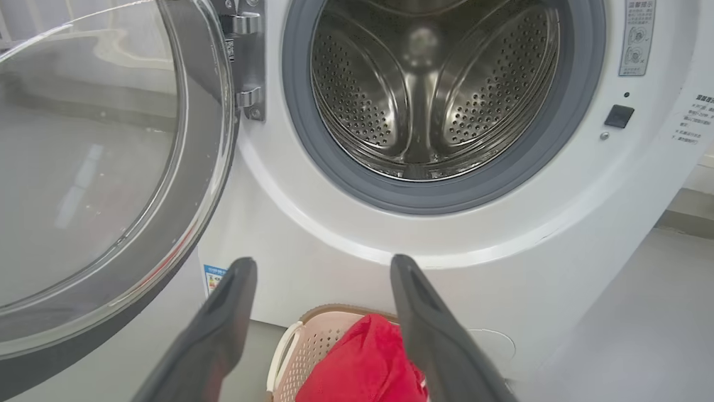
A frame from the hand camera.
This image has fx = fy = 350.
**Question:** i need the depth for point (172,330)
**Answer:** 57.0 centimeters

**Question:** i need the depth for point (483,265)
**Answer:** 46.6 centimeters

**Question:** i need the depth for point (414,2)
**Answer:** 60.2 centimeters

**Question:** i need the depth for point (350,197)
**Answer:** 46.6 centimeters

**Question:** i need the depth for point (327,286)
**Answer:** 53.1 centimeters

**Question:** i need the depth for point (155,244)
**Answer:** 26.9 centimeters

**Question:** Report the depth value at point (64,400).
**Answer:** 44.3 centimeters

